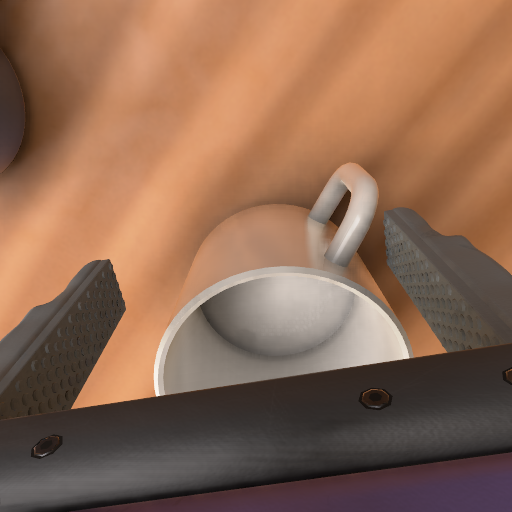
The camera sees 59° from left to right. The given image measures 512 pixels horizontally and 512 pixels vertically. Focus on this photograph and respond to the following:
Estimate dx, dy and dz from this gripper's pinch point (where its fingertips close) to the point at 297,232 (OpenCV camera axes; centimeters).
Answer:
(2.2, -1.3, 2.7)

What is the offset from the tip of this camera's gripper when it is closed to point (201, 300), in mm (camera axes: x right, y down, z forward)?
(-18, 15, -9)

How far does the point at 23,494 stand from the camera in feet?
0.203

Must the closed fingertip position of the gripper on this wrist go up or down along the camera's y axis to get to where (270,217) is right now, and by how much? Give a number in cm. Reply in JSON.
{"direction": "up", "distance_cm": 2.2}

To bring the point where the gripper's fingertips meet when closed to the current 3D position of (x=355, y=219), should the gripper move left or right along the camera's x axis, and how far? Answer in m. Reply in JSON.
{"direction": "right", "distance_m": 0.042}

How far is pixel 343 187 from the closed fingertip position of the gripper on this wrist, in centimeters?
7.2

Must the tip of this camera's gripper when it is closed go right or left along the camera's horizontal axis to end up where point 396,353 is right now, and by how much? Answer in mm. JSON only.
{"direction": "right", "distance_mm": 65}

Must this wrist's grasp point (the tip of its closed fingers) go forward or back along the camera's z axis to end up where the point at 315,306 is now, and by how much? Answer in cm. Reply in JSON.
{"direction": "forward", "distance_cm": 9.9}

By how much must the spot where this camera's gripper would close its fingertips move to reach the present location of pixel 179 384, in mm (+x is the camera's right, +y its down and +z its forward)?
(-34, 59, 31)

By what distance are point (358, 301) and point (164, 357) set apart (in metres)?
0.131

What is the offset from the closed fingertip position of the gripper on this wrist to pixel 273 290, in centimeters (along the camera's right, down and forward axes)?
(1.4, 1.9, 9.5)

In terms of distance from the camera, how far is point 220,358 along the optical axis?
0.897 feet

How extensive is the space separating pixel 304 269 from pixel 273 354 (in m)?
0.139

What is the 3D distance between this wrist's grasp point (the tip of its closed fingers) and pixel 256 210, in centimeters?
7.3

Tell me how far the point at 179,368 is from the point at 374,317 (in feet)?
0.337

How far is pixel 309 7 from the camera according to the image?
0.749ft

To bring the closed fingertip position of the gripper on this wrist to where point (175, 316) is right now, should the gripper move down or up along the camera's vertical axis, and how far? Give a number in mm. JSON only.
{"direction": "down", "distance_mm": 22}

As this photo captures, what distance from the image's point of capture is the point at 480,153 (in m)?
0.255

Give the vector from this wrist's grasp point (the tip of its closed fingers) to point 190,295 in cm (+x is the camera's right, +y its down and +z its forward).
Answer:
(-2.4, 1.4, -0.1)

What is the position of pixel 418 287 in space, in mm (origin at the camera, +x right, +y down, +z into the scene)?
(52, 10, 144)
